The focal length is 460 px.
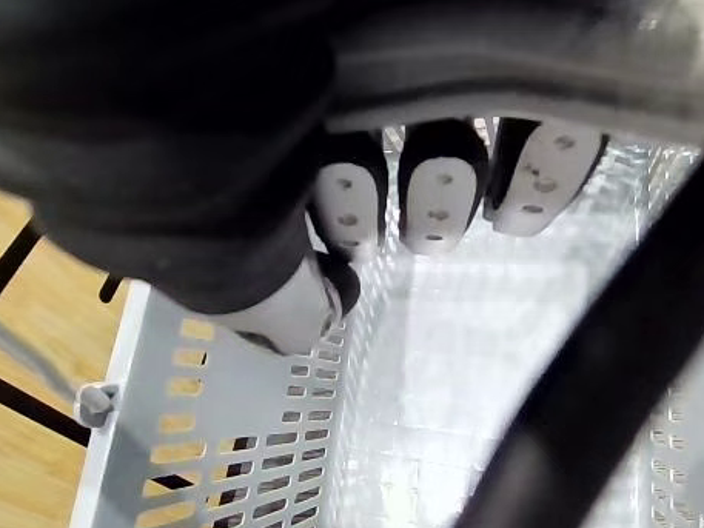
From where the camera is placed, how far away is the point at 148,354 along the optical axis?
0.212 metres

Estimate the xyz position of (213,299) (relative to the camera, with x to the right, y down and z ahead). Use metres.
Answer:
(-0.024, 0.006, 0.081)

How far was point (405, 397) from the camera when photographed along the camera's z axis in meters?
0.349

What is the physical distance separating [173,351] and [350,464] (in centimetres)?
17.9

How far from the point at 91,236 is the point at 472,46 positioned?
2.38 inches

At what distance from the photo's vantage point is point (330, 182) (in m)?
0.093

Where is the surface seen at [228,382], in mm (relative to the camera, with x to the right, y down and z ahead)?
(-67, 64, 251)

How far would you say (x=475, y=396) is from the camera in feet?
1.105

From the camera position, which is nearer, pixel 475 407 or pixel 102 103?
pixel 102 103

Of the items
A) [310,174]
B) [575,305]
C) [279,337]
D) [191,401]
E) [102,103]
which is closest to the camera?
[102,103]

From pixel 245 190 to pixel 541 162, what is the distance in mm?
60

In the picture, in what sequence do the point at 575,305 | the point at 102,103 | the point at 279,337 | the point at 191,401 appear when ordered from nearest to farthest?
the point at 102,103
the point at 279,337
the point at 191,401
the point at 575,305

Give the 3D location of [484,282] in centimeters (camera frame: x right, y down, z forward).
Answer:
(10.2, 1.4, 35.6)

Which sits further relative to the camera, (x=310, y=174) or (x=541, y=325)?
(x=541, y=325)

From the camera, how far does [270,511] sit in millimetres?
280

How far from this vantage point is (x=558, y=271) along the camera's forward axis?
1.107ft

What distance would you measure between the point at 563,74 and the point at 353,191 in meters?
0.044

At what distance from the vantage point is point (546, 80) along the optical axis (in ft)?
0.222

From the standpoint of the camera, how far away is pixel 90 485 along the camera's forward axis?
0.648 ft

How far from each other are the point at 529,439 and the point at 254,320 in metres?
0.056

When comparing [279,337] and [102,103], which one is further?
[279,337]

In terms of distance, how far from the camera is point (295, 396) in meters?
0.300

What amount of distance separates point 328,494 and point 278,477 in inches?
2.50
